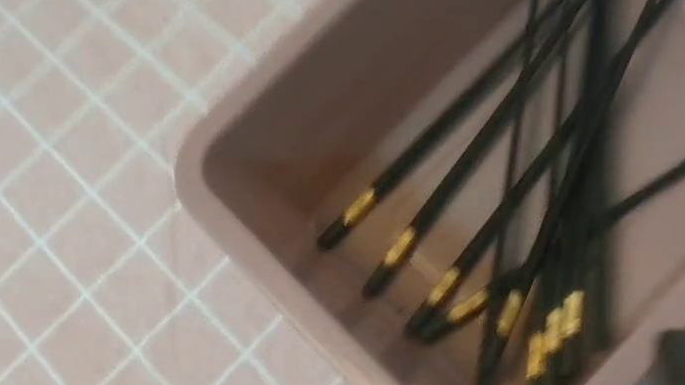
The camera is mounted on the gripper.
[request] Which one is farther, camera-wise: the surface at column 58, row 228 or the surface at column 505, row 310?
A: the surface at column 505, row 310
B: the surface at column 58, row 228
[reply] B: the surface at column 58, row 228
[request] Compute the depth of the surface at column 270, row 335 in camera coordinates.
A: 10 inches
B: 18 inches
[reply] B: 18 inches
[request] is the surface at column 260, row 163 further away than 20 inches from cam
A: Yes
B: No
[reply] B: No
